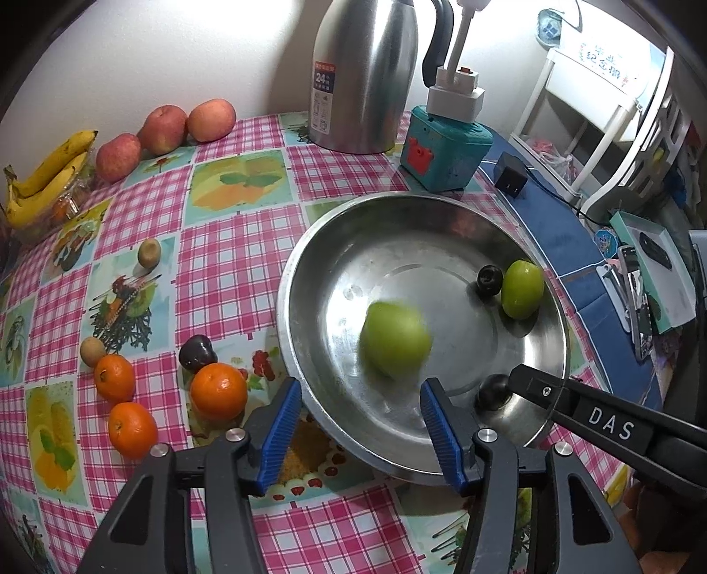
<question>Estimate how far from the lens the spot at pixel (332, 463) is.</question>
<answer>It's roughly 0.152 m from the lens.</answer>
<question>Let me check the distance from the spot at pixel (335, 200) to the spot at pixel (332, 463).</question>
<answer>I'd say 0.231 m.</answer>
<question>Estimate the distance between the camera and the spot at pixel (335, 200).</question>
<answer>I'd estimate 0.254 m.</answer>
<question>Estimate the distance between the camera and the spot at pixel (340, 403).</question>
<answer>0.157 m.</answer>
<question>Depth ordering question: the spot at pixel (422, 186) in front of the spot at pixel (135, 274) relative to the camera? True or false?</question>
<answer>false</answer>
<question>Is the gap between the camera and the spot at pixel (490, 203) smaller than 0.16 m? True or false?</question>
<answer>false</answer>
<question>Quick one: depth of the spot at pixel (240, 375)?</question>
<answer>Its depth is about 0.151 m.</answer>
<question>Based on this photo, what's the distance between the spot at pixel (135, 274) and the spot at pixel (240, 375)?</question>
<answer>Straight line: 0.159 m.</answer>
